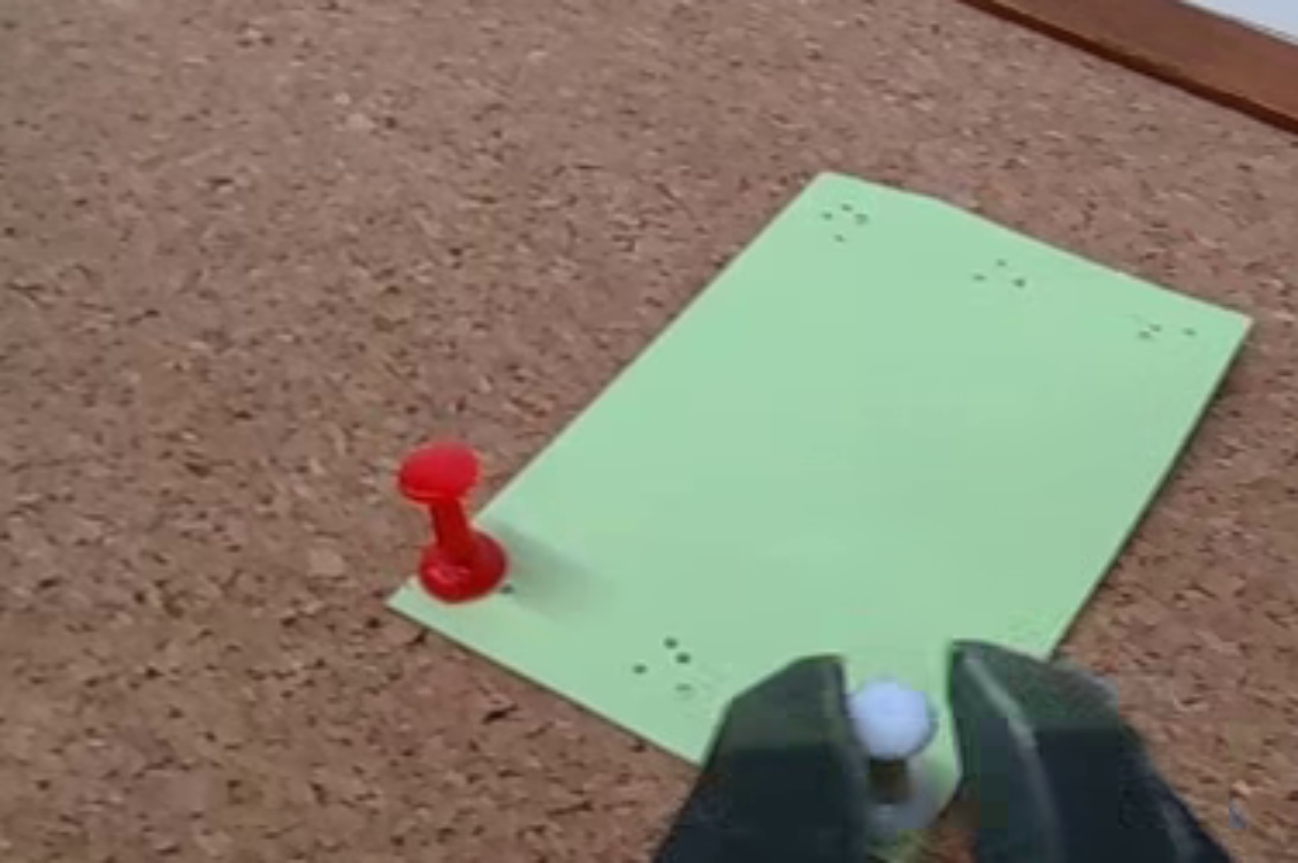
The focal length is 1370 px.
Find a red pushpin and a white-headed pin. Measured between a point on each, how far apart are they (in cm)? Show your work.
Red pushpin: pixel (447, 519), depth ≈ 11.3 cm
White-headed pin: pixel (888, 719), depth ≈ 9.2 cm
Gap across the image ≈ 3.8 cm
Depth gap = 11.3 - 9.2 = 2.1 cm
Straight-line distance = √(gap across the image² + depth gap²) = √(3.8² + 2.1²) = 4.3 cm
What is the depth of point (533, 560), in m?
0.12
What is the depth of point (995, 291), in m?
0.15
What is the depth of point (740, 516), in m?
0.12
